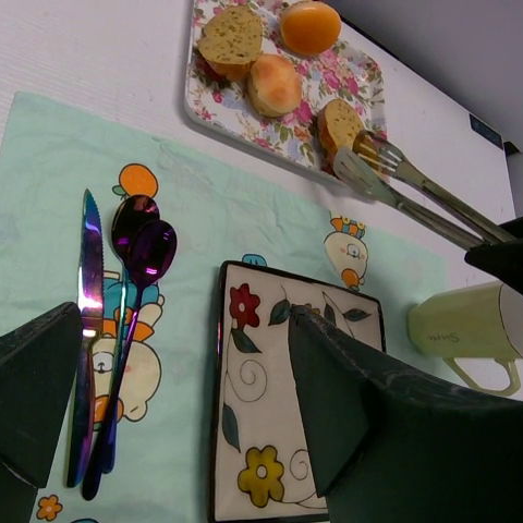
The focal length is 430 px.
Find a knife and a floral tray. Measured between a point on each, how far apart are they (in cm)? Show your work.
Knife: pixel (89, 302), depth ≈ 32.4 cm
Floral tray: pixel (343, 73), depth ≈ 56.4 cm
Difference across the image ≈ 39.4 cm
Depth difference = 56.4 - 32.4 = 24.0 cm
Distance = sqrt(difference across the image^2 + depth difference^2) = sqrt(39.4^2 + 24.0^2) = 46.1 cm
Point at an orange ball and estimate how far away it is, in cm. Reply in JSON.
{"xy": [309, 24], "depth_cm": 48.2}
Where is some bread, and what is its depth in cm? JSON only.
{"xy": [230, 43], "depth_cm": 42.1}
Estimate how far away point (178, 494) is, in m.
0.32
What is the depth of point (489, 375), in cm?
58.6
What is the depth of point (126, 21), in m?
0.40
